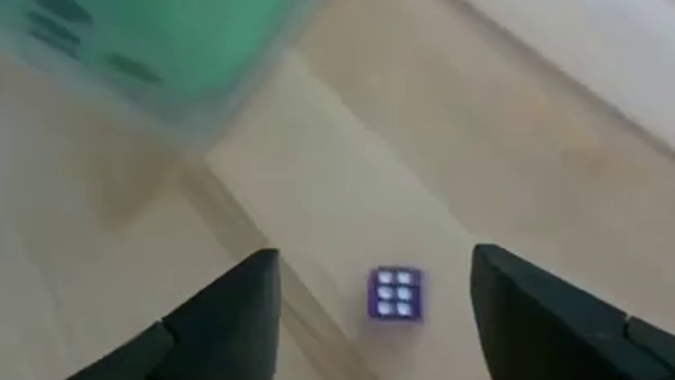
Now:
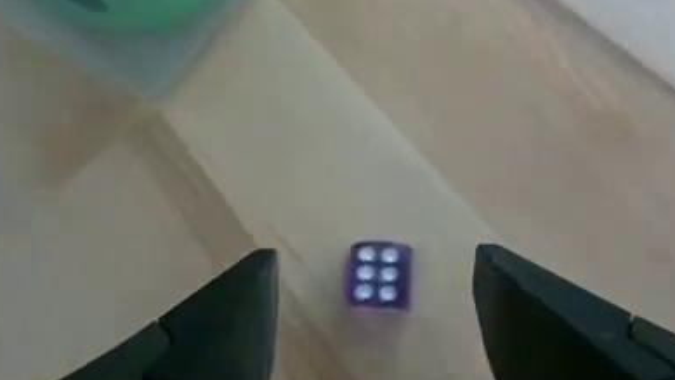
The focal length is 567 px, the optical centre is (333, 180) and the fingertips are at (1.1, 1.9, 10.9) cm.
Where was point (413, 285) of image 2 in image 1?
[425, 301]
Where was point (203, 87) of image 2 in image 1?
[242, 140]
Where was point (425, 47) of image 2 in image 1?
[427, 97]
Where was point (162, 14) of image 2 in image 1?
[205, 81]
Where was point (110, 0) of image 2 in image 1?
[163, 74]
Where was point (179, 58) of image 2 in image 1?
[219, 116]
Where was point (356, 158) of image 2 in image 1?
[373, 195]
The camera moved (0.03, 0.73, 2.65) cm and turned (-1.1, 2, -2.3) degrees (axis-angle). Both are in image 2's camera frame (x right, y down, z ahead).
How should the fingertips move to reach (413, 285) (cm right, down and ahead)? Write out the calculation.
In image 1: (425, 301)
Lens distortion: small
Corrected for the turn = (425, 301) rotated by (1.1, -2, 2.3) degrees = (400, 292)
Shift in x = 400 - 413 = -13 px
Pixels from centre = 400 - 333 = 67 px
Depth = (focal length * move right - pixels from centre * move ahead) / shift = (567 * 0.03 - 67 * 2.65) / (-13) = (17.01 - 177.55) / (-13) = -160.54 / (-13) = 12.3 cm
Right of the camera = (x - centre x) * depth / focal length = (413 - 333) * 12.3 / 567 = 1.7 cm
Down from the camera = (y - centre y) * depth / focal length = (285 - 180) * 12.3 / 567 = 2.3 cm
From the fingertips = (right, down, depth) - fingertips = (1.7, 2.3, 12.3) - (1.1, 1.9, 10.9) = (0.6, 0.4, 1.4) cm
Would the fingertips close on that exact spot? maybe
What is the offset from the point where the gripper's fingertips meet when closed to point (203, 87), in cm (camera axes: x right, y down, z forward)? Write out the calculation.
In image 1: (242, 140)
Lens distortion: small
Corrected for the turn = (242, 140) rotated by (1.1, -2, 2.3) degrees = (223, 125)
Shift in y = 125 - 87 = 38 px
Pixels from centre = 125 - 180 = -55 px
Depth = (focal length * move down - pixels from centre * move ahead) / shift = (567 * 0.73 - (-55) * 2.65) / 38 = (413.91 - (-145.75)) / 38 = 559.66 / 38 = 14.7 cm
Right of the camera = (x - centre x) * depth / focal length = (203 - 333) * 14.7 / 567 = -3.4 cm
Down from the camera = (y - centre y) * depth / focal length = (87 - 180) * 14.7 / 567 = -2.4 cm
From the fingertips = (right, down, depth) - fingertips = (-3.4, -2.4, 14.7) - (1.1, 1.9, 10.9) = (-4.5, -4.3, 3.8) cm
Would the fingertips close on that exact spot? no
